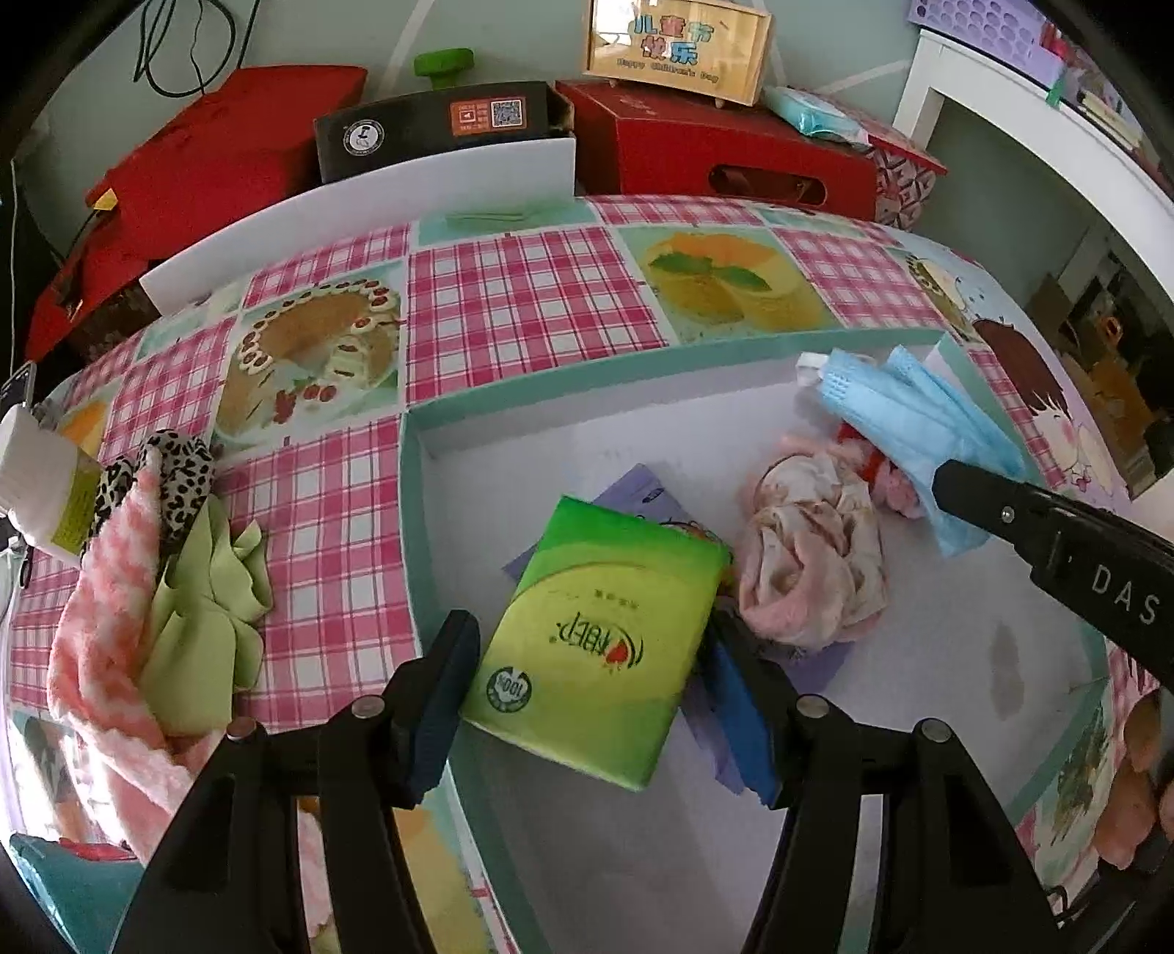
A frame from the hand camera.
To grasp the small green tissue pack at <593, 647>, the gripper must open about 0.043 metres.
